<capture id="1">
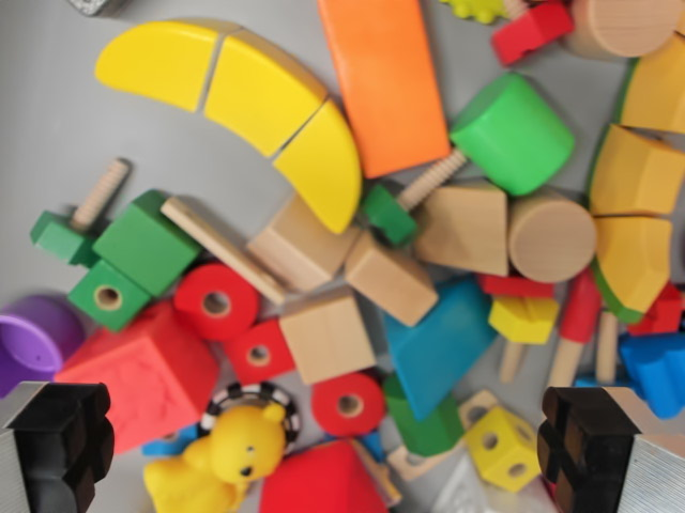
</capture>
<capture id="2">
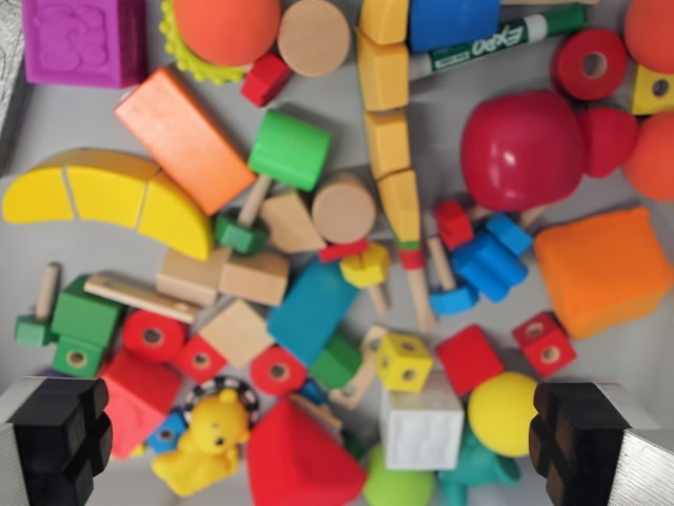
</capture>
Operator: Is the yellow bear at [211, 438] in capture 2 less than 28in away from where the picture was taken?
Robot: Yes
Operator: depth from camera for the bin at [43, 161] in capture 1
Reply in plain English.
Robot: From where the picture was taken, the bin at [43, 161] in capture 1 is about 11.4in away.
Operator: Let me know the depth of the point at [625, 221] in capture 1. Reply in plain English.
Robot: Relative to the camera, the point at [625, 221] in capture 1 sits at a depth of 10.4in.
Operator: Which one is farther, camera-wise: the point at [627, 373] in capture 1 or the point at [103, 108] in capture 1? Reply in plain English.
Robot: Of the point at [627, 373] in capture 1 and the point at [103, 108] in capture 1, the more remote from the camera is the point at [627, 373] in capture 1.
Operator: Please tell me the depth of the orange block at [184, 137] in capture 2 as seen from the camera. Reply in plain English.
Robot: The distance between the lens and the orange block at [184, 137] in capture 2 is 13.9in.
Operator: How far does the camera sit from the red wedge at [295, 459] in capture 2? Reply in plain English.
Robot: The camera sees the red wedge at [295, 459] in capture 2 at a depth of 15.6in.
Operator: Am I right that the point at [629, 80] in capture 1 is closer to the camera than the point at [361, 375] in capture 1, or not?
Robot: Yes
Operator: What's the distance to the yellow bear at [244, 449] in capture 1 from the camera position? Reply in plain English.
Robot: The range from the camera to the yellow bear at [244, 449] in capture 1 is 12.1in.
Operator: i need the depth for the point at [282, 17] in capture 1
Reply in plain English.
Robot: Looking through the camera, the point at [282, 17] in capture 1 is about 10.7in away.
